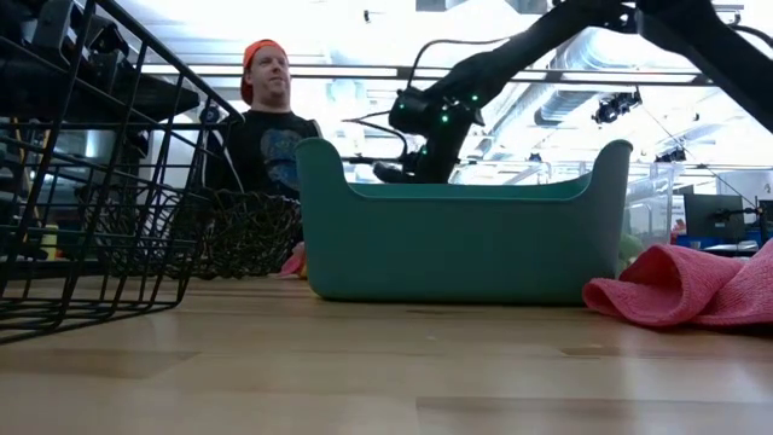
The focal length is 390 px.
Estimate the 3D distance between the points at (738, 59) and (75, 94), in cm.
66.7
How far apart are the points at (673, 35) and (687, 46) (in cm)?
2.1
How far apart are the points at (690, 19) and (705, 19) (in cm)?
1.5
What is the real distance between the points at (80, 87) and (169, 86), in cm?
7.4
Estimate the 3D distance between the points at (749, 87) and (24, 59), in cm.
71.8
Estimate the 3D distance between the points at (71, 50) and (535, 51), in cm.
53.1
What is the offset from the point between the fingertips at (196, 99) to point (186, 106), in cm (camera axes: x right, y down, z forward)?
-0.8, 0.9, -0.4
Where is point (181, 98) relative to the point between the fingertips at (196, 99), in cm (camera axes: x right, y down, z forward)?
-1.0, 0.2, -1.0
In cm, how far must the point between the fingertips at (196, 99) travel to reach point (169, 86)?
2.6
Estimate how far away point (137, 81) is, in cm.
38.9
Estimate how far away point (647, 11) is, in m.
0.459
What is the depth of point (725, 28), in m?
0.428
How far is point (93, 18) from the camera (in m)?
0.392
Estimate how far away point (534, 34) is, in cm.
54.2
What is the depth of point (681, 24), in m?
0.443
